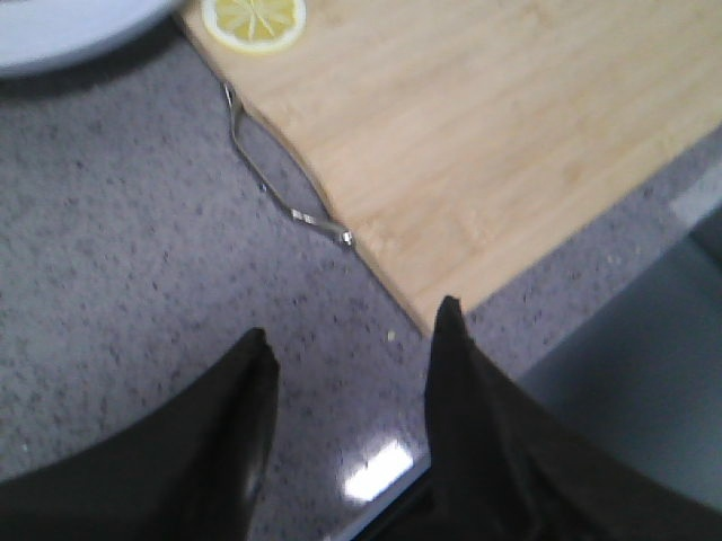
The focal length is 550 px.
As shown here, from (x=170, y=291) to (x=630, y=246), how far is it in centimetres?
24.2

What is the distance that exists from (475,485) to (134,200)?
0.23 metres

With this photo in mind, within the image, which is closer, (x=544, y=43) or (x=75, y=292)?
(x=75, y=292)

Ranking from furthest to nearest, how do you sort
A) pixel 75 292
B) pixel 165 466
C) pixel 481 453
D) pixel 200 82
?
1. pixel 200 82
2. pixel 75 292
3. pixel 481 453
4. pixel 165 466

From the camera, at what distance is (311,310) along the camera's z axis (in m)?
0.27

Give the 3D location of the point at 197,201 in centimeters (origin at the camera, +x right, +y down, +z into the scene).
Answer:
(-8.3, -2.2, 28.0)

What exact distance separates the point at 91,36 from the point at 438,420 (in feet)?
0.81

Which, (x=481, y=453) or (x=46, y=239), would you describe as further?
(x=46, y=239)

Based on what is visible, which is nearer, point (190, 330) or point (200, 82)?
point (190, 330)

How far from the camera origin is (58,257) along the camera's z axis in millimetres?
260

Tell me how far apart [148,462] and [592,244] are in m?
0.28

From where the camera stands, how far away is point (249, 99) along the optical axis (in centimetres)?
28.8

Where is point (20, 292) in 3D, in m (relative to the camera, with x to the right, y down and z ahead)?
(-0.154, 0.021, 0.252)

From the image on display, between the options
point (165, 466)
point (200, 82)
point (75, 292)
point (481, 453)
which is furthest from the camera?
point (200, 82)

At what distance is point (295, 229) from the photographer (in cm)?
28.1

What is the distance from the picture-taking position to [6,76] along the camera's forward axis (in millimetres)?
293

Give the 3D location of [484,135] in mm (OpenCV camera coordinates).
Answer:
(67, -60, 301)

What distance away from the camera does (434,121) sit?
0.986 feet

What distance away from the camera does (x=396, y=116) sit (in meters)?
0.30

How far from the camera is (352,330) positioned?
0.871ft

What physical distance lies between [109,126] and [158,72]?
4.2cm

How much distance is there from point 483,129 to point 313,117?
9.3cm

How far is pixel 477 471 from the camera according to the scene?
9.2 centimetres
